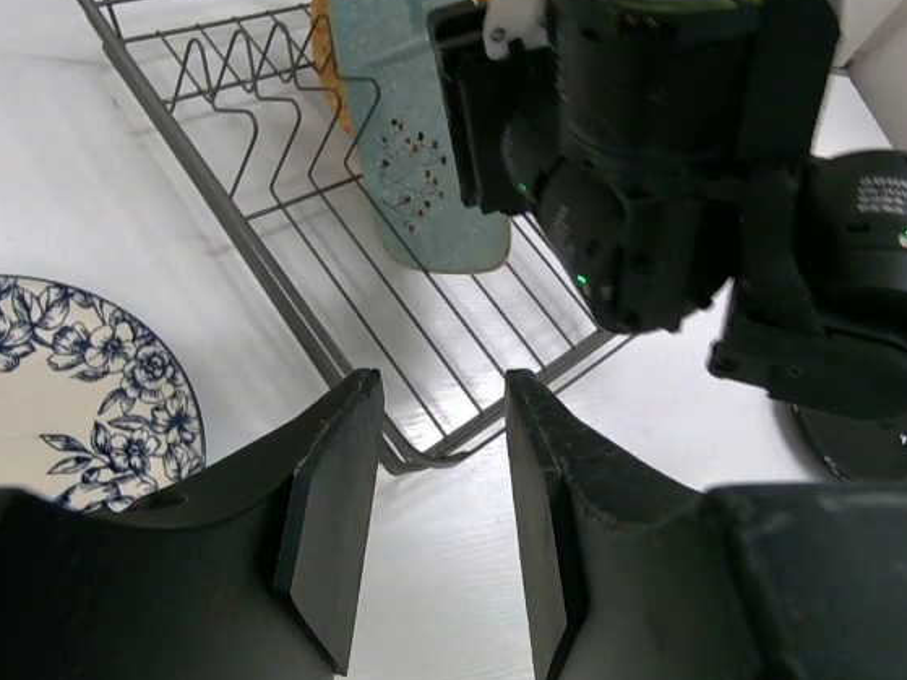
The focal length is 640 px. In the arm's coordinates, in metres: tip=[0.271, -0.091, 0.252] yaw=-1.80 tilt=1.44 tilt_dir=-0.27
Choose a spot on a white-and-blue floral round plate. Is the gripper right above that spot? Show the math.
White-and-blue floral round plate: at (68, 404)
Spot straight below the gripper: (313, 553)
Offset right in the image ≈ -0.139 m
Offset up in the image ≈ 0.066 m
Image right, in the arm's axes = (cos(yaw), sin(yaw)) = (cos(-1.80), sin(-1.80)) = (-0.227, -0.974)
Image up, in the arm's axes = (-sin(yaw), cos(yaw)) = (0.974, -0.227)
Move = offset right × image right + offset up × image up = -0.139 × (-0.227, -0.974) + 0.066 × (0.974, -0.227) = (0.096, 0.120) m
Target = tip + move = (0.271, -0.091) + (0.096, 0.120) = (0.367, 0.029) m
Distance to move = √(0.096² + 0.120²) = 0.154 m
Lined up (within 0.02 m)? 0.154 ≥ 0.02, so no
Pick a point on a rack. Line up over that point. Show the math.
Rack: at (224, 80)
Spot straight below the gripper: (313, 553)
Offset right in the image ≈ -0.108 m
Offset up in the image ≈ 0.335 m
Image right, in the arm's axes = (cos(yaw), sin(yaw)) = (cos(-1.80), sin(-1.80)) = (-0.227, -0.974)
Image up, in the arm's axes = (-sin(yaw), cos(yaw)) = (0.974, -0.227)
Move = offset right × image right + offset up × image up = -0.108 × (-0.227, -0.974) + 0.335 × (0.974, -0.227) = (0.351, 0.029) m
Target = tip + move = (0.271, -0.091) + (0.351, 0.029) = (0.622, -0.062) m
Distance to move = √(0.351² + 0.029²) = 0.352 m
Already lined up (within 0.02 m)? 0.352 ≥ 0.02, so no
